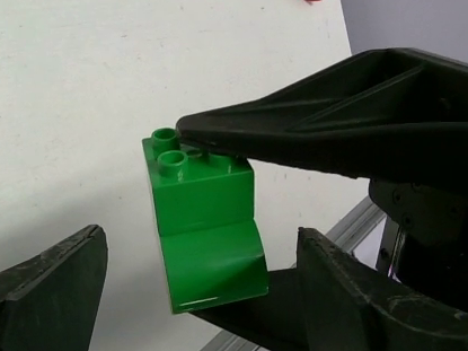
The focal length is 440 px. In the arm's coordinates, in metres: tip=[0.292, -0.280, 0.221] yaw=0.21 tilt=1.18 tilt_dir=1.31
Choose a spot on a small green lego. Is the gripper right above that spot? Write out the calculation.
Small green lego: pixel (203, 191)
Where the gripper would land: (200, 236)
Gap right in the image ≈ -0.011 m
Gap up in the image ≈ 0.015 m
Image right, in the arm's axes = (cos(yaw), sin(yaw)) = (cos(0.21), sin(0.21)) = (0.978, 0.208)
Image up, in the arm's axes = (-sin(yaw), cos(yaw)) = (-0.208, 0.978)
Move = gap right * image right + gap up * image up = -0.011 * (0.978, 0.208) + 0.015 * (-0.208, 0.978) = (-0.014, 0.012) m
Target = tip + move = (0.292, -0.280) + (-0.014, 0.012) = (0.278, -0.268) m
Distance to move = sqrt((-0.014)^2 + 0.012^2) = 0.018 m
Lined up (within 0.02 m)? 0.018 < 0.02, so yes
